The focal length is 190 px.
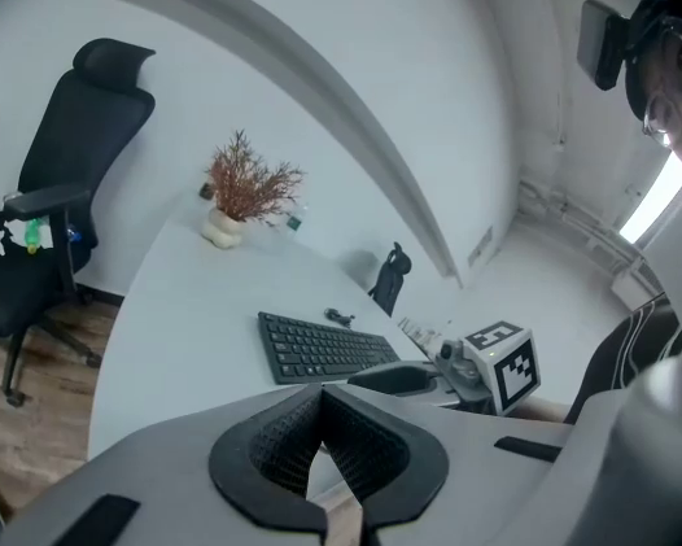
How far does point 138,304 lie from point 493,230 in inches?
127.78

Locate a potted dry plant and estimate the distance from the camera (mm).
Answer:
(244,199), 410 mm

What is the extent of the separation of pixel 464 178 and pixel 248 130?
1.543m

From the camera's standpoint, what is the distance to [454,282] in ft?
9.183

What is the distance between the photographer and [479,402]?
140 millimetres

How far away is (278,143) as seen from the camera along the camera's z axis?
2.520 feet

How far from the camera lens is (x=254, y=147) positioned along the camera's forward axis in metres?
0.726

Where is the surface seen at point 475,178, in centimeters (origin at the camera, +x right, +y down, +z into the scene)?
(115.9, -82.3, 146.7)

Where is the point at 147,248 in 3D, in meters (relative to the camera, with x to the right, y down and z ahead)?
(-0.868, -0.134, 0.641)

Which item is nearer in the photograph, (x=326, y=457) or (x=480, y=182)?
(x=326, y=457)

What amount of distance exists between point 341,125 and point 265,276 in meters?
0.874

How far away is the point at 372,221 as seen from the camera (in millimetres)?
1331

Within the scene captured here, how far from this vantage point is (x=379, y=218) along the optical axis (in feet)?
4.429

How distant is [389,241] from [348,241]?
411 mm

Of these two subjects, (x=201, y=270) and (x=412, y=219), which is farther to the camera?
(x=412, y=219)

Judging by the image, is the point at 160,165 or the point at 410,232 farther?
the point at 410,232

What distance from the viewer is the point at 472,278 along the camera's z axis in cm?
288.4

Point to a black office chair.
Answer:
(42, 218)

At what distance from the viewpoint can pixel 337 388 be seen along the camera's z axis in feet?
0.323
